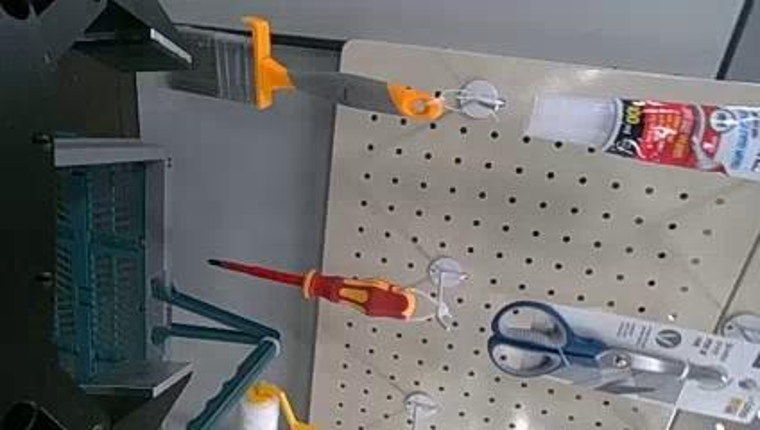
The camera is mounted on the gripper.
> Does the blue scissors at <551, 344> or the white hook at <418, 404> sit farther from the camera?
the white hook
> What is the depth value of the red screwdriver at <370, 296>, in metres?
0.333 m
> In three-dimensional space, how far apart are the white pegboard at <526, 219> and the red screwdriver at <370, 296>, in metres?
0.169 m
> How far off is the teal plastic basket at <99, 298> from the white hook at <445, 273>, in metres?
0.331 m
